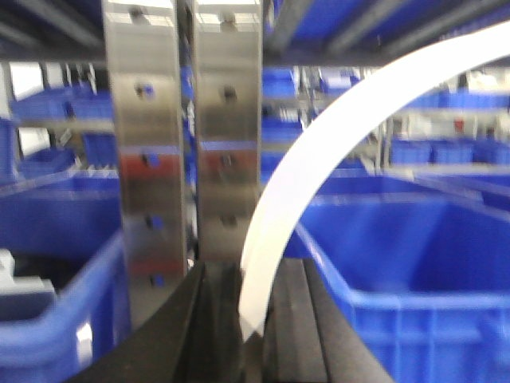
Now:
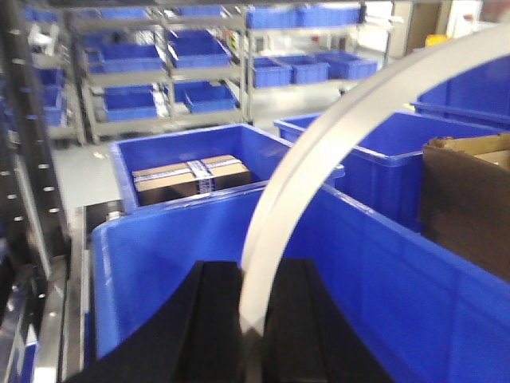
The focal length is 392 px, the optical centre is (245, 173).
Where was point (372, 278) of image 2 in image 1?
[493, 268]
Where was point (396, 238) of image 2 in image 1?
out of view
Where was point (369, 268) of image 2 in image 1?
[491, 260]
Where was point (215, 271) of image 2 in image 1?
on the gripper
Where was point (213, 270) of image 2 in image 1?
on the gripper
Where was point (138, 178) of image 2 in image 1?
hidden
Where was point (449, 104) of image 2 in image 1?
out of view
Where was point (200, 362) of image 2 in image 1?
on the gripper
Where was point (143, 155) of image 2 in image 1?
hidden
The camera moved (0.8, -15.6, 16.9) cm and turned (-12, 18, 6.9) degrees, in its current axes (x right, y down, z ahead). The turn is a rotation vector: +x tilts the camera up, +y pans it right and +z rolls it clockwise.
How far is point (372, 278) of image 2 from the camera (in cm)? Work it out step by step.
In image 1: (493, 268)
Lens distortion: small
With the camera's turn undone = (493, 268) rotated by (12, -18, -6.9) degrees = (345, 158)
Disparity in y = 158 - 278 = -120 px
Pixels from centre = 158 - 173 = -15 px
Depth = (focal length * move down - pixels from centre * move ahead) / disparity = (392 * (-15.6) - (-15) * 16.9) / (-120) = (-6115.2 - (-253.5)) / (-120) = -5861.7 / (-120) = 48.8 cm
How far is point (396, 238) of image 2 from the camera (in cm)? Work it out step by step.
In image 1: out of view, so can't triangulate
Depth by eye ≈ 44.1 cm
